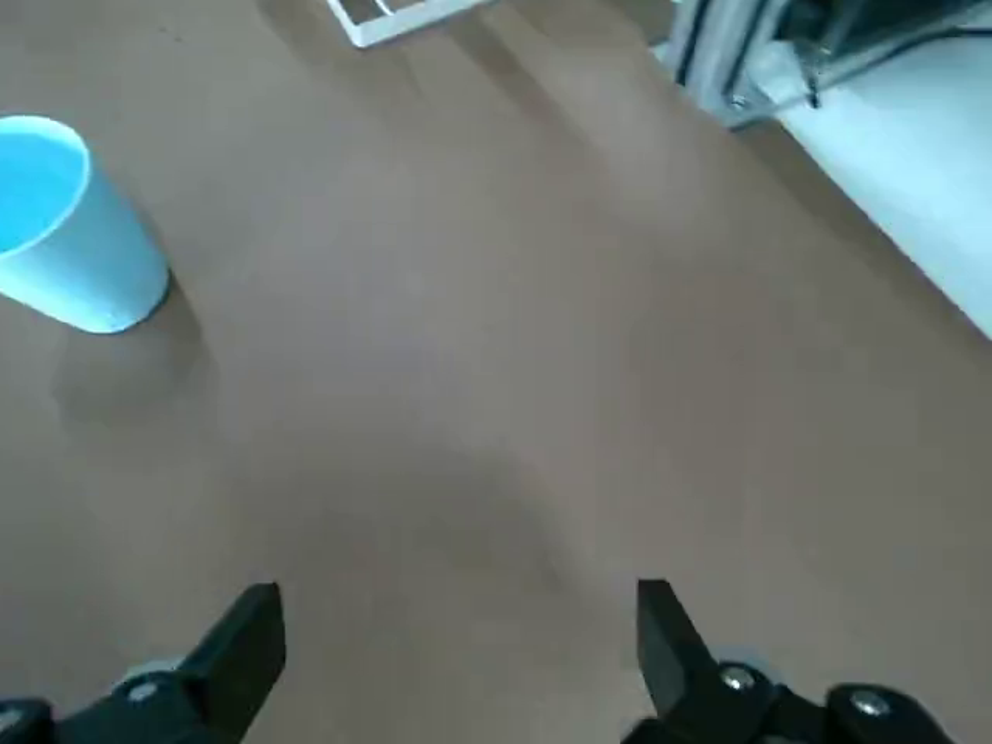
Laterally, the blue cup lies away from the gripper tips by 0.181 m left.
The approach-axis offset between the TCP and the blue cup is 0.126 m.
